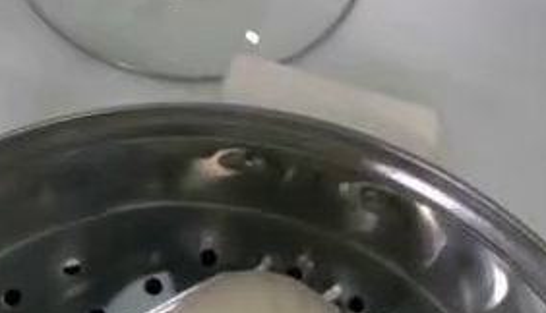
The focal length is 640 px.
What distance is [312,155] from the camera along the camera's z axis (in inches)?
7.96

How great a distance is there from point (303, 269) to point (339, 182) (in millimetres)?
55

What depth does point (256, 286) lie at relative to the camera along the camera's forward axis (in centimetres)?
22.4

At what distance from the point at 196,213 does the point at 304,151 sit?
0.07 meters

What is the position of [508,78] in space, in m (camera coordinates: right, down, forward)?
(0.178, -0.058, 0.501)

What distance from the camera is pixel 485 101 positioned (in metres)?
0.49

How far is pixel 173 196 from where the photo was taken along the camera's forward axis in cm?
24.7

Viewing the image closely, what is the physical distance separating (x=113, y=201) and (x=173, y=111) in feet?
0.22

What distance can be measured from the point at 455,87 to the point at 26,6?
1.060 ft

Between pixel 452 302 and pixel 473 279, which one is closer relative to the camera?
pixel 473 279

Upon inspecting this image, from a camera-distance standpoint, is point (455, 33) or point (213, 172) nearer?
point (213, 172)

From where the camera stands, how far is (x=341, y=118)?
22.0 centimetres

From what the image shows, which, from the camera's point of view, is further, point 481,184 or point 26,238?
point 481,184

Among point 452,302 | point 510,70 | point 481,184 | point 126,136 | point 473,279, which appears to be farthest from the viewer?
point 510,70

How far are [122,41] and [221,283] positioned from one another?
281 mm

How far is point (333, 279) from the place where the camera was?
25.3cm

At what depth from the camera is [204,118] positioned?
7.66 inches

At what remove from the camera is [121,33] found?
463 millimetres

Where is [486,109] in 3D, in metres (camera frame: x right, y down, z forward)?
(0.158, -0.034, 0.486)

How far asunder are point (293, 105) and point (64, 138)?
78 mm

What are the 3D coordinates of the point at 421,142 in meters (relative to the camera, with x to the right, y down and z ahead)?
(0.051, -0.005, 0.227)

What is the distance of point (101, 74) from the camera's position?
0.45 meters

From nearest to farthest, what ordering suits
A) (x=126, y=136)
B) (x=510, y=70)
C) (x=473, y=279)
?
(x=126, y=136) → (x=473, y=279) → (x=510, y=70)
